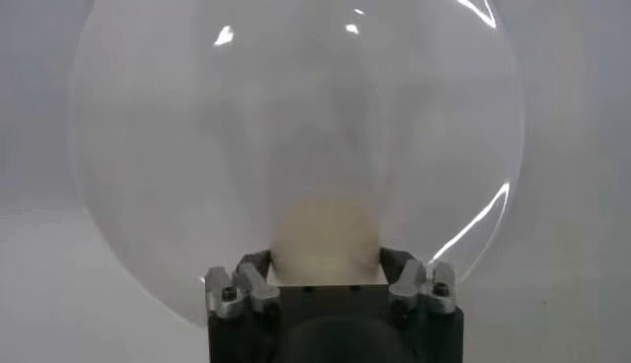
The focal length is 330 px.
The depth of the point at (392, 313) is fifteen centimetres.
Taking depth into account, the point at (299, 66) and the point at (16, 242) are twenty-four centimetres apart.
Comparing how far the point at (16, 242) and the point at (606, 297) are from the camera, the farther is the point at (606, 297).
Looking through the camera, the point at (203, 126) is about twenty-four centimetres away.
From where the picture was taken, the point at (299, 66) is about twenty-four centimetres away.
The distance from the point at (203, 126) to the point at (392, 313) is eighteen centimetres.
